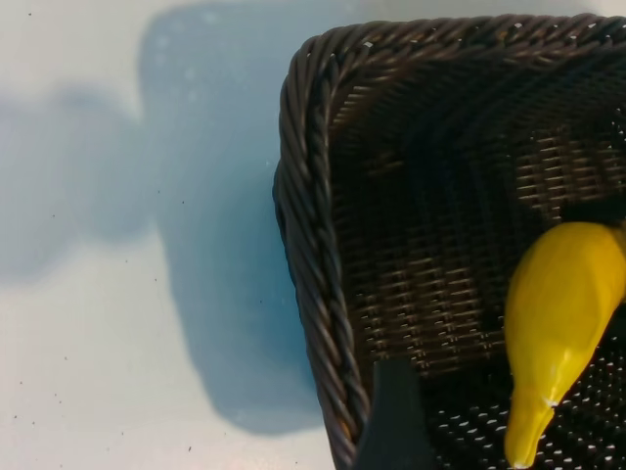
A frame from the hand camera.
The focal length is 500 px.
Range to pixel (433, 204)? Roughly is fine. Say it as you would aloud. One hundred fifty-two millimetres.
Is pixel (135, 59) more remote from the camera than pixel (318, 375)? Yep.
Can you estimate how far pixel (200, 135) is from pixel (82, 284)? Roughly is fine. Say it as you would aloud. Forty-nine millimetres.
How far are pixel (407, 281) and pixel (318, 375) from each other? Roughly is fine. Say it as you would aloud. Fifty-one millimetres.
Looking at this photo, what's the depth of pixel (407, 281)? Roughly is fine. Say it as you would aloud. One hundred forty-eight millimetres.
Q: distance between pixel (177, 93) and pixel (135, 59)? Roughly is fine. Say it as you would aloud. Thirteen millimetres.
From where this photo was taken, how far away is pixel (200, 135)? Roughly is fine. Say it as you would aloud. One hundred thirty-nine millimetres.
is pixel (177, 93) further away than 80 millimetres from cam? Yep.
